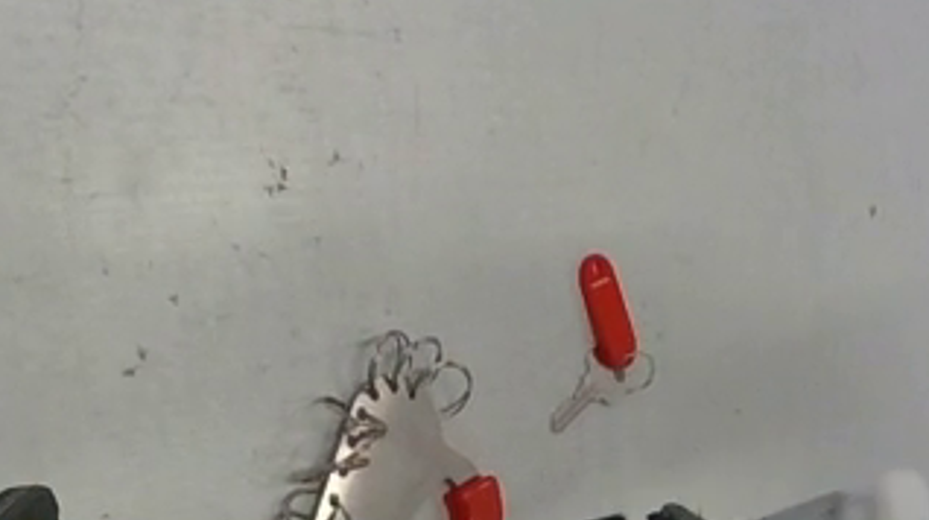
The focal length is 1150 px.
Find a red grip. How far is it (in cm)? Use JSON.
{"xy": [612, 331], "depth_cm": 47.2}
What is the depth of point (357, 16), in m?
0.39
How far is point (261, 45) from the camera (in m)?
0.36
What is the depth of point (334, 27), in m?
0.38
